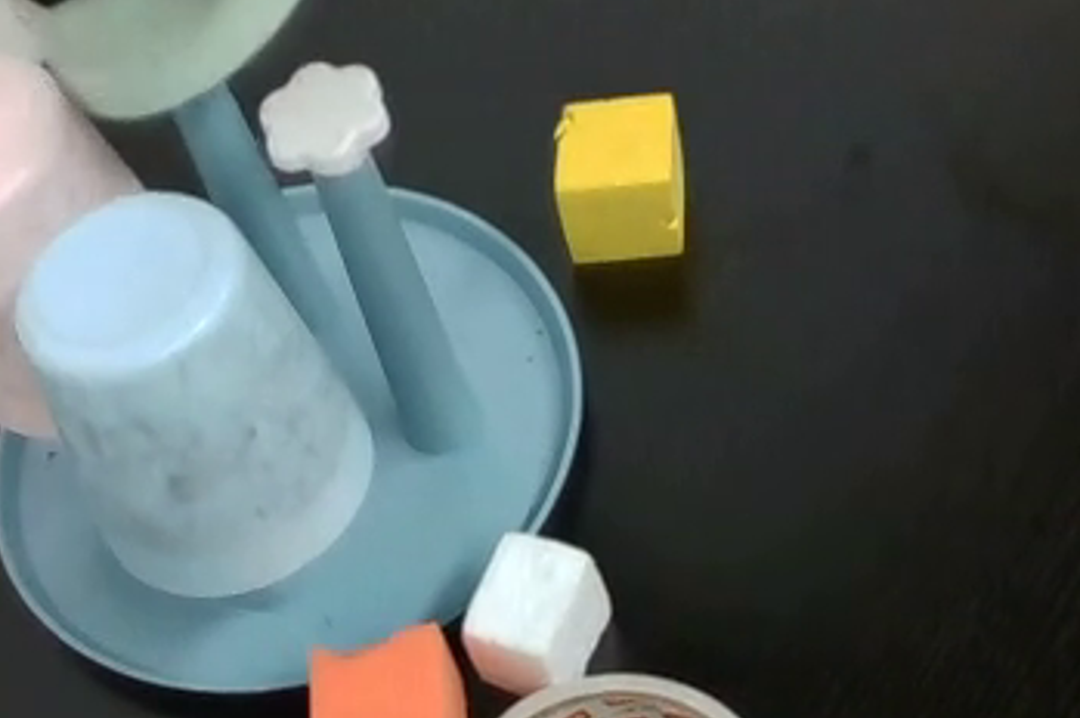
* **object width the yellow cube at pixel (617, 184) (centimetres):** 4.0
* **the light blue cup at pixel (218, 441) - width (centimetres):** 6.7
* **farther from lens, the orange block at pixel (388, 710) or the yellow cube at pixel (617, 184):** yellow cube
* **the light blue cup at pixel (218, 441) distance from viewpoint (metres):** 0.451
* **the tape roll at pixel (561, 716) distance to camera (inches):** 20.2
